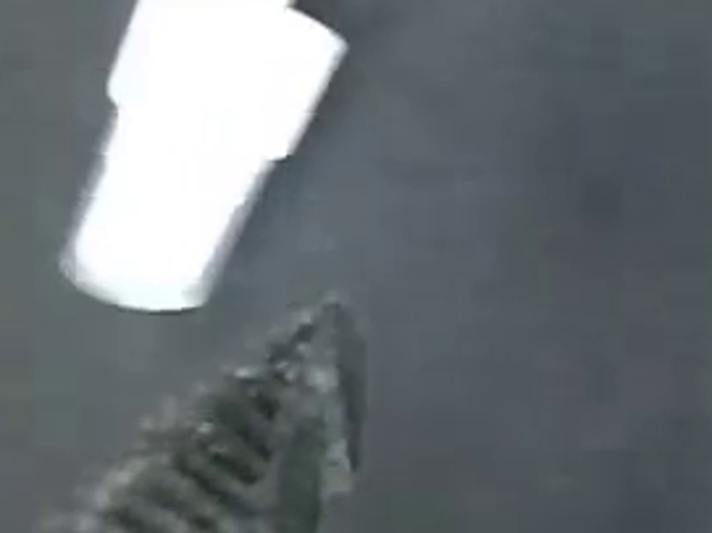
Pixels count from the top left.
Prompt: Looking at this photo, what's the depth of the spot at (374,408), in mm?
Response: ~191 mm.

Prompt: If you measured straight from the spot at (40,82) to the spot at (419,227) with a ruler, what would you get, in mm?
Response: ~57 mm.

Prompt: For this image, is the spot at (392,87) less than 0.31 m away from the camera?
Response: Yes.

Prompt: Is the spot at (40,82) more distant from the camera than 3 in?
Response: Yes.

